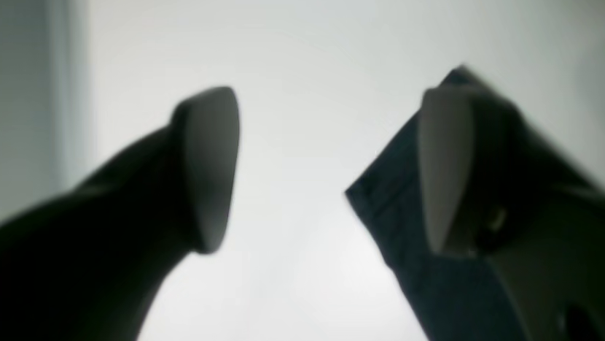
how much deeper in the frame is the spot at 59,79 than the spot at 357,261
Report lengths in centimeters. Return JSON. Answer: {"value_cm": 30.7}
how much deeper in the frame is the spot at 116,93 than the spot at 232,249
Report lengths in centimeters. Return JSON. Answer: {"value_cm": 10.7}
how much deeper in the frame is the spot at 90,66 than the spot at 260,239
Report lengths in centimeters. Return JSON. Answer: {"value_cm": 17.1}
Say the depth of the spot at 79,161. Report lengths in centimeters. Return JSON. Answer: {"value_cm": 54.2}
